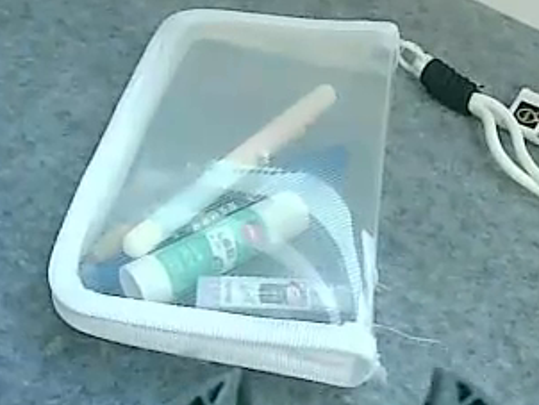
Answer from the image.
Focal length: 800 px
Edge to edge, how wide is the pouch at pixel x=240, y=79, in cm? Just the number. 13.6
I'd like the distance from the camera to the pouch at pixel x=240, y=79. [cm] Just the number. 42.6
